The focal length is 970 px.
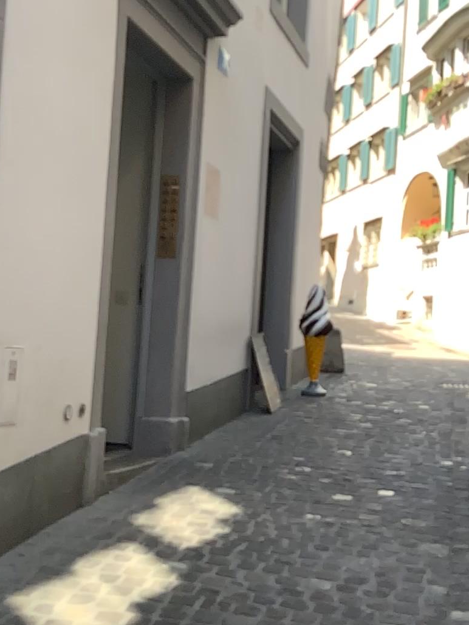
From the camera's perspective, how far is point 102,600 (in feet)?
11.0

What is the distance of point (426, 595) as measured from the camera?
11.6 feet

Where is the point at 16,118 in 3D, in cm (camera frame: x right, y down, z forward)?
(-83, -74, 370)

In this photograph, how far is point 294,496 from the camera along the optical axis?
483cm

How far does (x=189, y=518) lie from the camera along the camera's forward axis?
172 inches

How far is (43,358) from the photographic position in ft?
13.5

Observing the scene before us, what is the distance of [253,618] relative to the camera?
3275mm

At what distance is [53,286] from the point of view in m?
4.18

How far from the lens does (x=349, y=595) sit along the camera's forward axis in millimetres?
3521

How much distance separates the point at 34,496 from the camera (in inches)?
160

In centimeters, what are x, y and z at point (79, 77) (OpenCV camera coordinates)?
(-69, -105, 433)
